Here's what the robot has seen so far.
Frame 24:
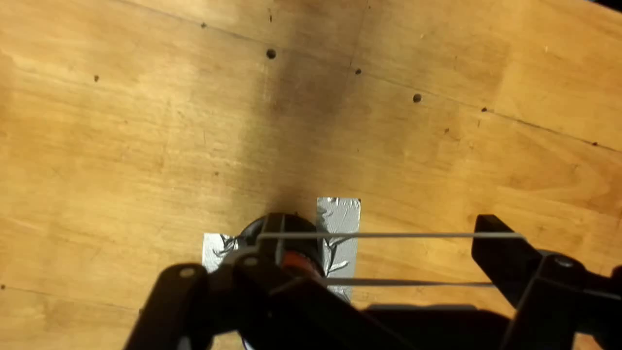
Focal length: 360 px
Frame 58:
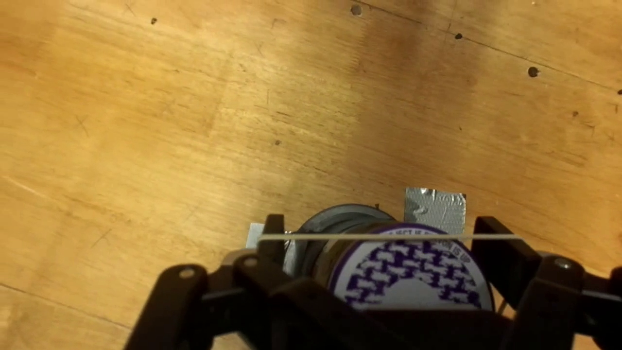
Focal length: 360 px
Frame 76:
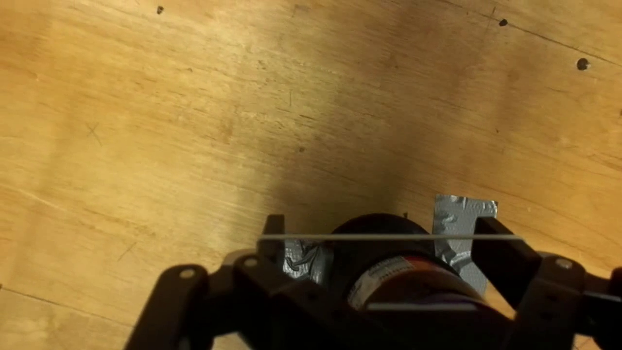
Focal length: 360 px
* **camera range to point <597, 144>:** 0.276 meters
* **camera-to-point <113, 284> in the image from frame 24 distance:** 0.369 meters
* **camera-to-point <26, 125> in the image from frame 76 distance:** 0.254 meters
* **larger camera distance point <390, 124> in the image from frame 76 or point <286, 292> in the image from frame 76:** point <390, 124> in the image from frame 76
